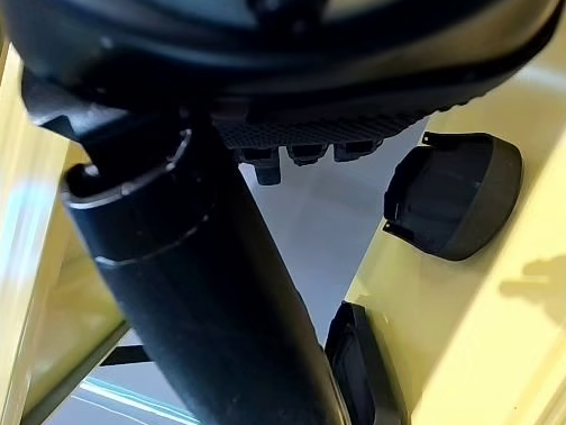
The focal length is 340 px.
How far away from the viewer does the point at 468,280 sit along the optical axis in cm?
35.7

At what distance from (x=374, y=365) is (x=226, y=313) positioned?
41.1cm

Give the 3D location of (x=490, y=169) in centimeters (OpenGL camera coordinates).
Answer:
(19.3, 4.0, -33.0)

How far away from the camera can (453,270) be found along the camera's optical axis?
38.9cm

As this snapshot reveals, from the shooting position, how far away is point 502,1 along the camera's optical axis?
0.054 m

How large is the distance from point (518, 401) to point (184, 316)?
29.4 centimetres

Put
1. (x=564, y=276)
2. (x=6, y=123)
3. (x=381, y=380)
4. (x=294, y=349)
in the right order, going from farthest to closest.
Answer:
(x=381, y=380) > (x=564, y=276) > (x=6, y=123) > (x=294, y=349)

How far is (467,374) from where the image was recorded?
1.007ft

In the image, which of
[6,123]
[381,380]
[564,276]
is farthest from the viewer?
[381,380]

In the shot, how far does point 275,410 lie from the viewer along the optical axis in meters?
0.076

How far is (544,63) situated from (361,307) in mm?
385

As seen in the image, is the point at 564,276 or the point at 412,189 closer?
the point at 564,276

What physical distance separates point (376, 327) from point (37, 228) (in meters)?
0.457

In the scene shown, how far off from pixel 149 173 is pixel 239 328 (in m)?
0.034

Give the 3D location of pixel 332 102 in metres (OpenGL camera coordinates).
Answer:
(0.009, 0.020, -0.063)

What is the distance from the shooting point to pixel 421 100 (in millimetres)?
67

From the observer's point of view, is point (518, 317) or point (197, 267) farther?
point (518, 317)

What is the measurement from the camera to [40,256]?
0.227 meters

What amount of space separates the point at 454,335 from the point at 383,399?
101mm

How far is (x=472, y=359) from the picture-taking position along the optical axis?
31.0 cm

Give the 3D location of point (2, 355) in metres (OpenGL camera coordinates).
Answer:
(-0.208, -0.106, -0.237)

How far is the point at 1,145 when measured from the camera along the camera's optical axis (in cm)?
21.6

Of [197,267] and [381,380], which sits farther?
[381,380]
